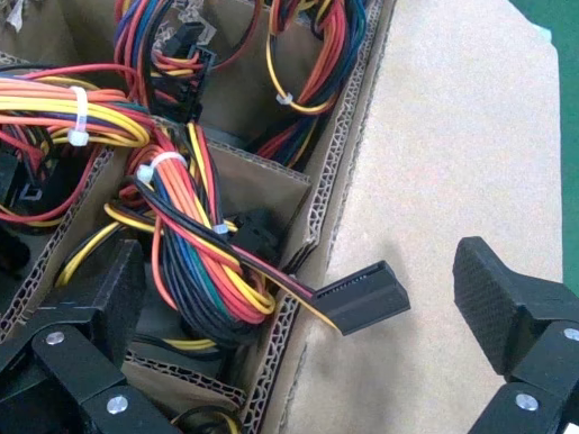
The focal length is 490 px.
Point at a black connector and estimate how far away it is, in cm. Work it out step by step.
Pixel: (363, 298)
Endpoints: (326, 316), (399, 283)
Span in pixels = √((399 − 326)² + (316 − 283)²) = 80 px
True span ≈ 2.3 cm
Depth = focal length × true span ÷ span in pixels = 490 × 2.3 ÷ 80 = 14.1 cm
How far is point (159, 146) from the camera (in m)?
0.164
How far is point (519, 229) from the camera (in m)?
0.224
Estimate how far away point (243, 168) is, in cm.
20.7
